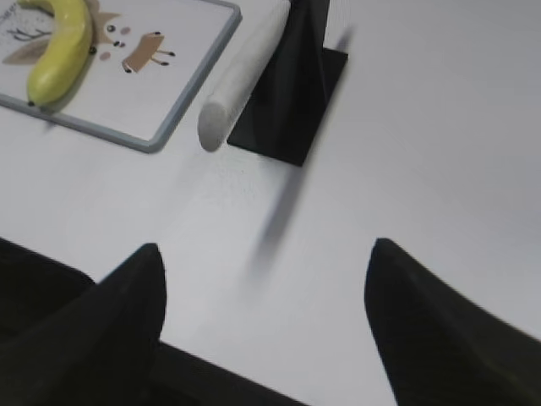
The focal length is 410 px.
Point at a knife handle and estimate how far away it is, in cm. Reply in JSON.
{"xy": [241, 80], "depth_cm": 24.9}
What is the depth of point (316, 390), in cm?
29.9
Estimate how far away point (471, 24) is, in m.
0.475
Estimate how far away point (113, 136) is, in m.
0.397
